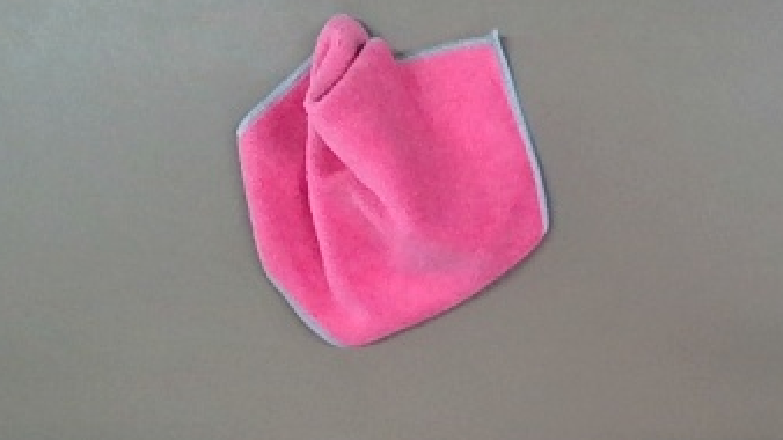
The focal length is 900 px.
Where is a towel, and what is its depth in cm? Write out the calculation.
Pixel: (392, 177)
Endpoints: (340, 18), (431, 317)
Apparent size = √((431 - 340)² + (317 - 18)²) = 313 px
Actual size ≈ 18.7 cm
Depth = focal length · actual size / apparent size = 900 · 18.7 / 313 = 53.8 cm
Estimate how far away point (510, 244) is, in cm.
55.6
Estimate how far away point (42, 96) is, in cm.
54.6
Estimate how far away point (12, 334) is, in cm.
58.0
